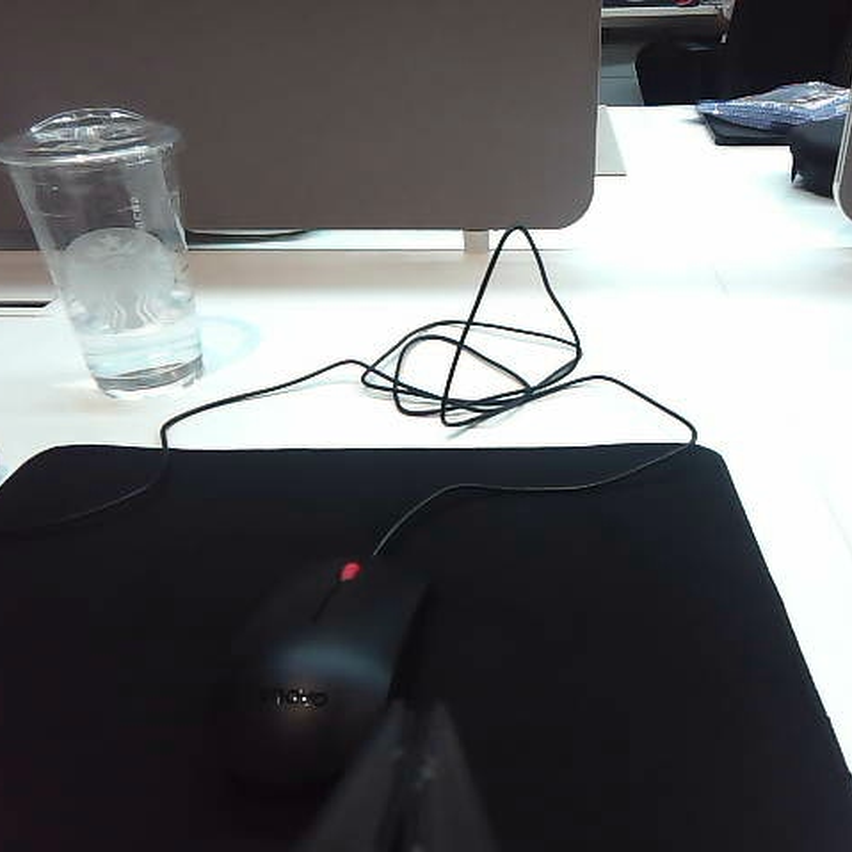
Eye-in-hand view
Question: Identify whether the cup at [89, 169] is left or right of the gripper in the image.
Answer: I'd say left.

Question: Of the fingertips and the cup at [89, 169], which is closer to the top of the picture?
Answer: The cup at [89, 169] is closer to the top edge than the fingertips.

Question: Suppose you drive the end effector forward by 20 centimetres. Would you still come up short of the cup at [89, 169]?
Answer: Yes

